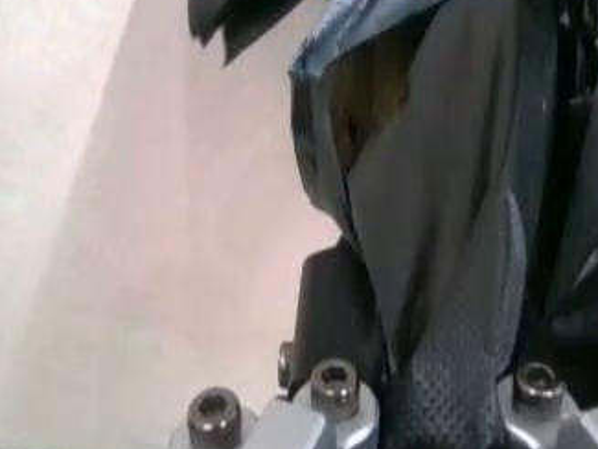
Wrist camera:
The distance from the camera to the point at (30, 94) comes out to 29.3 centimetres.
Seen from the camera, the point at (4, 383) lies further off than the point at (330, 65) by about 28.1 centimetres.
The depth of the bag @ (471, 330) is 9.4 centimetres.
